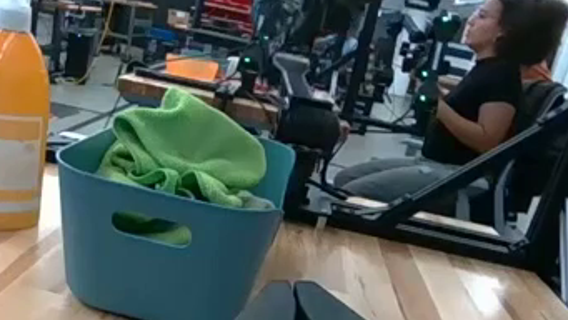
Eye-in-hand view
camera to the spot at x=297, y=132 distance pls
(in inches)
28.8 in
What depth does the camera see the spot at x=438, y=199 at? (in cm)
76.2 cm
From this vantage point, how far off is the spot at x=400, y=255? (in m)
0.716 m
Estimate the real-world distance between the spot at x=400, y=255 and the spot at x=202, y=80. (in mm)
1550 mm
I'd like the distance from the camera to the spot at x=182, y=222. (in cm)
38.1 cm
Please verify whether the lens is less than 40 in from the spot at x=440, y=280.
yes
